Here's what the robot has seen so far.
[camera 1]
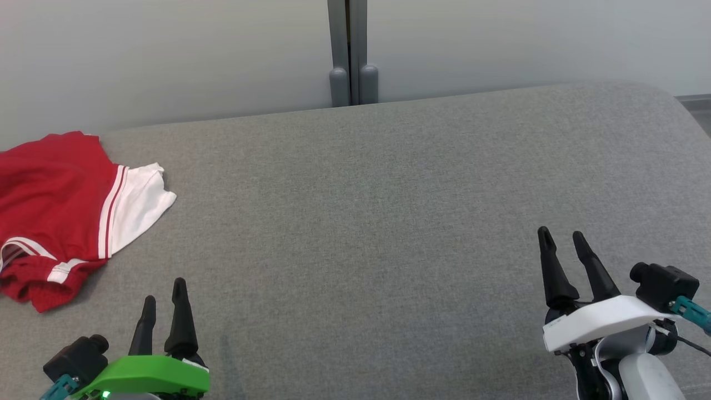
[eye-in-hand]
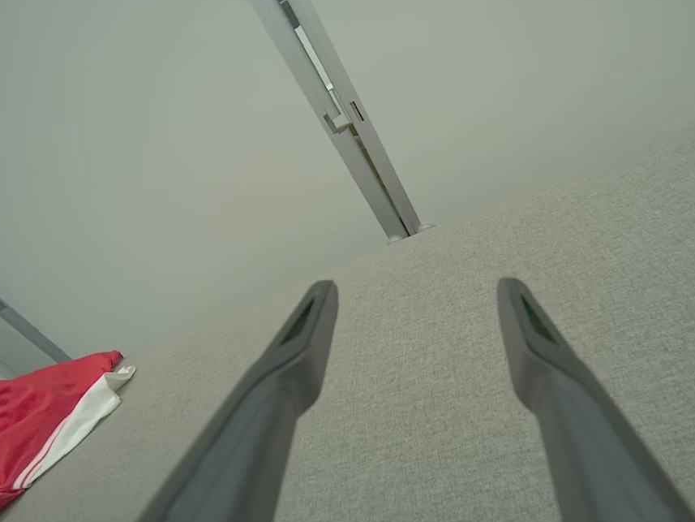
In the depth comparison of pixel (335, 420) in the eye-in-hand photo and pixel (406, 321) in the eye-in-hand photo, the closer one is pixel (335, 420) in the eye-in-hand photo.
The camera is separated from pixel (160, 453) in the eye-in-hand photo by 373 mm.
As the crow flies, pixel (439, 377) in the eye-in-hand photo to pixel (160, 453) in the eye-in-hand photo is 264 mm.
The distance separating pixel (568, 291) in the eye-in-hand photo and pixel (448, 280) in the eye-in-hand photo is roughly 107 mm.
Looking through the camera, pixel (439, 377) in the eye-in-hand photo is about 268 mm away.
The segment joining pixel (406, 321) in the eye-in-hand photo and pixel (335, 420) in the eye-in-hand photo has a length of 96 mm.
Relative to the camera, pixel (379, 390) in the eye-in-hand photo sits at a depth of 289 mm.
